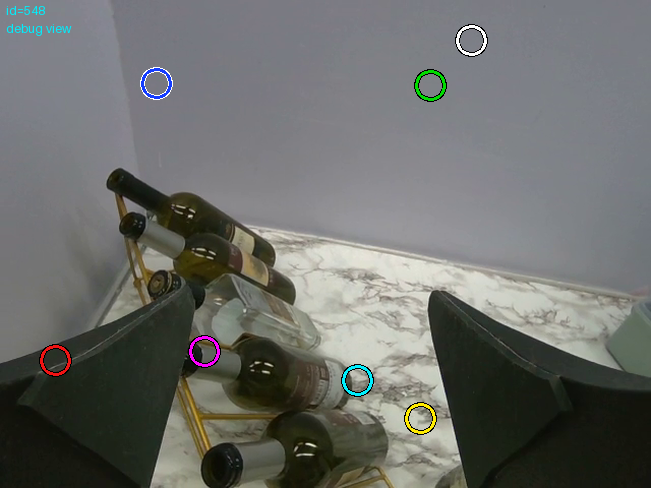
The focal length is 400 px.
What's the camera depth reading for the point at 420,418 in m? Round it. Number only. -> 0.57
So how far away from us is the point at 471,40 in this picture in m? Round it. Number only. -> 0.57
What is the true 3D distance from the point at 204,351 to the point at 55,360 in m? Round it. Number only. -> 0.26
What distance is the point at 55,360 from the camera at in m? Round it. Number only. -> 0.08
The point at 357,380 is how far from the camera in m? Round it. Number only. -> 0.60
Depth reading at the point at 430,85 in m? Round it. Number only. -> 0.61
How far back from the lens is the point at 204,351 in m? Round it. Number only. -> 0.33
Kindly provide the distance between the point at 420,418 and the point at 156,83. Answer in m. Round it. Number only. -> 0.65
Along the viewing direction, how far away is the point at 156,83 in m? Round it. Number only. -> 0.63
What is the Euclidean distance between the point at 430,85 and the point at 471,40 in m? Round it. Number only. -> 0.08
